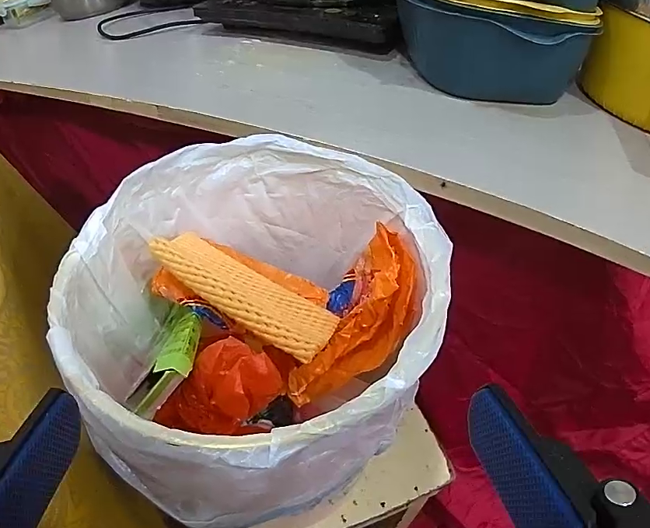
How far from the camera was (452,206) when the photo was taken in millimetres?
374

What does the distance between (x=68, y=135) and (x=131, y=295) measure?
0.508 m

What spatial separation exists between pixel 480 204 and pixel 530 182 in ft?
0.158

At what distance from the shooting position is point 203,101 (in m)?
0.430

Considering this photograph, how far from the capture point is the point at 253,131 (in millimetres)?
393

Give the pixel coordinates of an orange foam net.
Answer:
(242, 297)

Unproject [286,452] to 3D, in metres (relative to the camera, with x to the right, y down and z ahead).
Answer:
(-0.016, 0.083, 0.202)

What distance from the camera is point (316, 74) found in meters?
0.477

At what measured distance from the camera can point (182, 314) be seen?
1.114 ft

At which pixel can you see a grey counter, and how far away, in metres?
[351,103], 0.426 metres

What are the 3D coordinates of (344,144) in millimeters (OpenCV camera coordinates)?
(16, -93, 368)

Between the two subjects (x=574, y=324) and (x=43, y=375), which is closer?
(x=43, y=375)

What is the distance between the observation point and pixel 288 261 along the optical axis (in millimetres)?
429

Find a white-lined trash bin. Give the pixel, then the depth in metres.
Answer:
(133,274), 0.344 metres

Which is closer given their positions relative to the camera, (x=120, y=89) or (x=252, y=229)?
(x=252, y=229)

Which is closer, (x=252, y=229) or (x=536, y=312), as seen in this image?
(x=252, y=229)

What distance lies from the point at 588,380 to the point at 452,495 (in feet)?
0.916

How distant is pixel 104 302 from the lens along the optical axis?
31.1cm

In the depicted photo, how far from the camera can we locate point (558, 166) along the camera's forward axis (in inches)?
14.04

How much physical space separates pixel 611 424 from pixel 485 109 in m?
0.399
